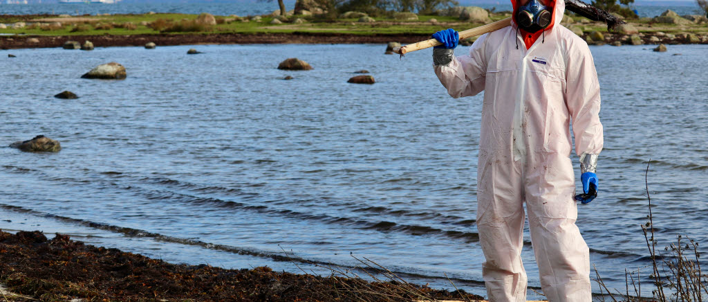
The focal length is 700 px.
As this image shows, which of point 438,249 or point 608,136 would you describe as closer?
point 438,249

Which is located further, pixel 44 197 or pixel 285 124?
pixel 285 124

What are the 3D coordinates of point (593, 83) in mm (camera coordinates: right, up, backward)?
(1359, 382, -3988)

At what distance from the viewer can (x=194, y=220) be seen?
30.8ft

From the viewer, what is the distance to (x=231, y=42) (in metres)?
55.5

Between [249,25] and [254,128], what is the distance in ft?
180

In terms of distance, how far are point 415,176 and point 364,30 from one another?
51.1m

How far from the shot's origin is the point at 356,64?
38.4 m

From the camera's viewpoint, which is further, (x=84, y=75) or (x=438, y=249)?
(x=84, y=75)

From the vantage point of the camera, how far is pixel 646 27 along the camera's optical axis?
203ft

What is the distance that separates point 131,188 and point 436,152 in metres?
6.15

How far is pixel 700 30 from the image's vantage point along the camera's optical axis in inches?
2281

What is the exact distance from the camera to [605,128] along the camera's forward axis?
1717 cm

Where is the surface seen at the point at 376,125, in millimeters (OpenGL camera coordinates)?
(584, 656, -18281)

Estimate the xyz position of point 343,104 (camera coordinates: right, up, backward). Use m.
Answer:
(-0.35, 1.51, -22.78)

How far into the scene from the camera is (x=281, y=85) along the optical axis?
94.8 feet

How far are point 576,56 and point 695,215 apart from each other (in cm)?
616

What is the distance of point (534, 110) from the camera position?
402cm

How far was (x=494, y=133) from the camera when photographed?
13.5 ft

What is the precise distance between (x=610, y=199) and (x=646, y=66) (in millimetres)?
27495

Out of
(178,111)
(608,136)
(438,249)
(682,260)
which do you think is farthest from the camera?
(178,111)

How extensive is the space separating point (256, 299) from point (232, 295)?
225mm

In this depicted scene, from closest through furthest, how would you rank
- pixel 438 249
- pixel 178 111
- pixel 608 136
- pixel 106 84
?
pixel 438 249 → pixel 608 136 → pixel 178 111 → pixel 106 84
